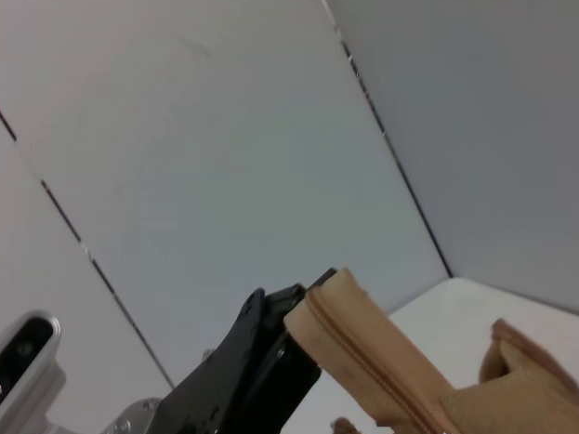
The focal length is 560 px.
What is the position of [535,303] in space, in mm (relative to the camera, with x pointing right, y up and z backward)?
(269, -94, -617)

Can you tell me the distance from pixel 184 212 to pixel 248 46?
0.212 meters

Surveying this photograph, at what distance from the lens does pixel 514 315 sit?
2.015 ft

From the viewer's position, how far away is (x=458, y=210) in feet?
2.194

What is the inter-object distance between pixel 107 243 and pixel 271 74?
28.0cm

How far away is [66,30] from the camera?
2.030 ft

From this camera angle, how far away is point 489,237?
639mm

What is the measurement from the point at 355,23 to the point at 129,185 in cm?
32.3

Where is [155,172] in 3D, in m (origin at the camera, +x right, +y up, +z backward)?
(-0.157, 0.052, -0.664)

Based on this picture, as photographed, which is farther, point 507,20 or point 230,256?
point 230,256

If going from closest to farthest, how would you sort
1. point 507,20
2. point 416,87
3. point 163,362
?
point 507,20
point 416,87
point 163,362

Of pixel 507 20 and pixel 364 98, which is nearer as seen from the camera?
pixel 507 20

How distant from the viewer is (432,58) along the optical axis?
56.1 centimetres

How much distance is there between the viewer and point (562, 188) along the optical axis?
0.491 m

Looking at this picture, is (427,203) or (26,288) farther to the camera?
(427,203)

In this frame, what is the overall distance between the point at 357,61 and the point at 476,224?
0.246 m

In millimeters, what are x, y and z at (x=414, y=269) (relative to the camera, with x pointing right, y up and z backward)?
(172, -71, -770)

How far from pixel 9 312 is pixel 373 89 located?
0.501m

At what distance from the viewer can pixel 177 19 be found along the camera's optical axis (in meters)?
0.647

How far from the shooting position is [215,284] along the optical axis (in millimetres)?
701

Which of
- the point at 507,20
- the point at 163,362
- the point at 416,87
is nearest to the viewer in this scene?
the point at 507,20

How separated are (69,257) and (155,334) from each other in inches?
5.38

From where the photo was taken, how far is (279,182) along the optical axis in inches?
27.73
